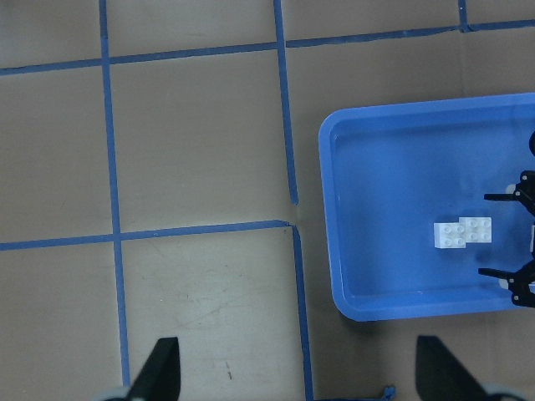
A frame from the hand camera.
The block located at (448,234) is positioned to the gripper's right.
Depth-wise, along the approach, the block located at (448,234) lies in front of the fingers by 33.2 centimetres.
